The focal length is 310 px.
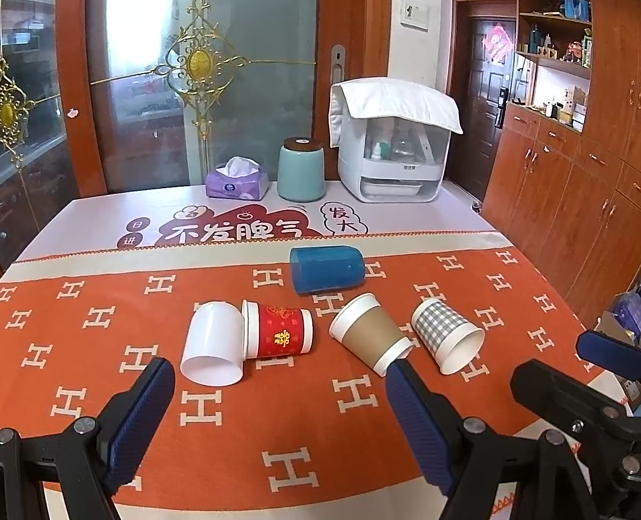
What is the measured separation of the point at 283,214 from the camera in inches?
26.32

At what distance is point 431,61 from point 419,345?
773mm

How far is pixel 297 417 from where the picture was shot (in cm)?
30.3

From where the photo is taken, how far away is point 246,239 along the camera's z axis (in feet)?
1.89

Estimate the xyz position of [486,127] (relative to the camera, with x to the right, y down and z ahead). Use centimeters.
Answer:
(173.4, -135.2, 268.7)

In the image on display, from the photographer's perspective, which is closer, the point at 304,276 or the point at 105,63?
the point at 304,276

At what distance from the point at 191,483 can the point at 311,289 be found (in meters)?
0.30

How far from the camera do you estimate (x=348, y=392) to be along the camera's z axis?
335 millimetres

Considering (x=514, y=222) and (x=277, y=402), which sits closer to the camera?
(x=277, y=402)

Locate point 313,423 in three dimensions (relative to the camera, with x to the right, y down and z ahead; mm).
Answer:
(-3, 172, 299)

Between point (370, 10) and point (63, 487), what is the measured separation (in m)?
0.92

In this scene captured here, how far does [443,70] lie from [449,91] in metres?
0.24

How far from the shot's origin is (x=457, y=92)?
9.416 ft

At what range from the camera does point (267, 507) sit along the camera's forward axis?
21.8cm

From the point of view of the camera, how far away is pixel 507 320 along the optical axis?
0.45m

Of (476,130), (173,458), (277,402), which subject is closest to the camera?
(173,458)

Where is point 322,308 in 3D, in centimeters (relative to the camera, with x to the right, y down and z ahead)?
(0.4, 6.9, 44.4)

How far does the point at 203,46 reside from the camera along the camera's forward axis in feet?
1.98

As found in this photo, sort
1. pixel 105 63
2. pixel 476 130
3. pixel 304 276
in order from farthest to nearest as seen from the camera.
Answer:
pixel 476 130
pixel 105 63
pixel 304 276

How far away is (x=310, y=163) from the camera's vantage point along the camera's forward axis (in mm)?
679

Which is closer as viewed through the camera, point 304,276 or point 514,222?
point 304,276

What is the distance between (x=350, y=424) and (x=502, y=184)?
2347mm

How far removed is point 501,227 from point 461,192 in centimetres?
104.7
